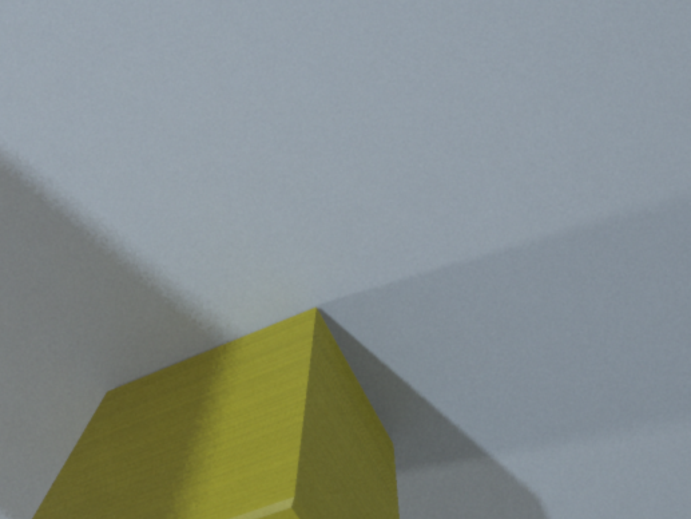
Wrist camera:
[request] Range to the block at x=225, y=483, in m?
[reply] 0.113 m.
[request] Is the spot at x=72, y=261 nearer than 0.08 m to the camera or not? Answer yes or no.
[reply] No.
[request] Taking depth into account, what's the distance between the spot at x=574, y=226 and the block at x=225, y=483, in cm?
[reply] 10.1 cm.
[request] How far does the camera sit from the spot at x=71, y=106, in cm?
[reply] 14.0 cm.
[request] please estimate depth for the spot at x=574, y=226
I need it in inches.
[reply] 5.9 in.
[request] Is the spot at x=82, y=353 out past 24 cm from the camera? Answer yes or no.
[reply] No.
